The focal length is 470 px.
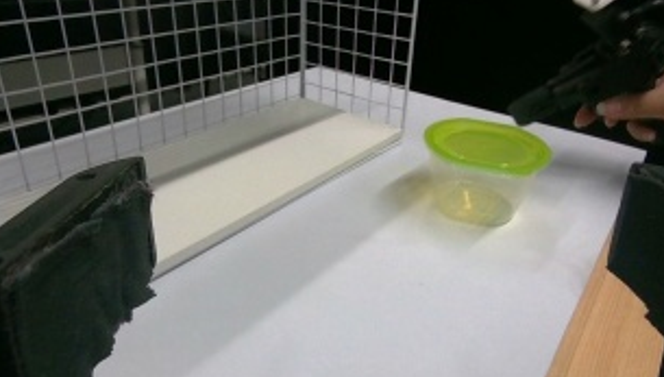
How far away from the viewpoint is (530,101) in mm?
447

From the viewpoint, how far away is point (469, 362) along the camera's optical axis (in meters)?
0.275

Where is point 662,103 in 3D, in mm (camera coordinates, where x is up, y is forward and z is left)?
(75, 407, -292)

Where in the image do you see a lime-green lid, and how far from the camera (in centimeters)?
[486,162], 35.6 centimeters

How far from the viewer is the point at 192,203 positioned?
383 mm

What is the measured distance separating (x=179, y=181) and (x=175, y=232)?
7.4cm

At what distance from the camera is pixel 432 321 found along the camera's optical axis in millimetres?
302

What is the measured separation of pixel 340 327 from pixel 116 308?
22.9cm

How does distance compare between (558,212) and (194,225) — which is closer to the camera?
(194,225)

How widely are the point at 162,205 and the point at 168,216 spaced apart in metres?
0.018

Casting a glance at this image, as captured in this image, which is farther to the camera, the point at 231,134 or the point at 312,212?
the point at 231,134

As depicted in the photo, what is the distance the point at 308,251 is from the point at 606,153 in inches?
15.44

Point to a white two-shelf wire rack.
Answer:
[146, 31]

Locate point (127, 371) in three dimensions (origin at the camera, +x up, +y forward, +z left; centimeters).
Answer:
(-9.8, 25.9, 10.9)

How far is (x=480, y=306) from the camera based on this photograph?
316 mm

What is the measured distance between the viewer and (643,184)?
0.082 metres

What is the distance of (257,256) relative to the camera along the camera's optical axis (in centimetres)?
35.0

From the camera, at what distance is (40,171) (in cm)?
43.0

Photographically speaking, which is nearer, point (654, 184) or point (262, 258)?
point (654, 184)
